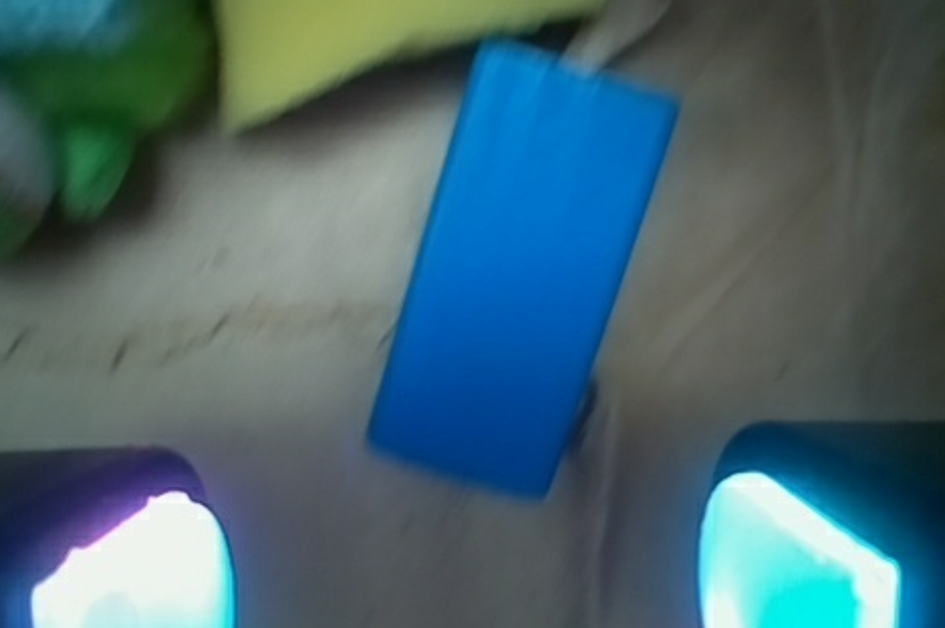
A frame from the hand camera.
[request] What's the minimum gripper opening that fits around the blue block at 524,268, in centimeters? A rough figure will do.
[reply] 3 cm
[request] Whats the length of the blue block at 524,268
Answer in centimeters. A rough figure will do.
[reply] 6 cm
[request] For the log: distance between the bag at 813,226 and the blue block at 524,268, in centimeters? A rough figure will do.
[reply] 6 cm
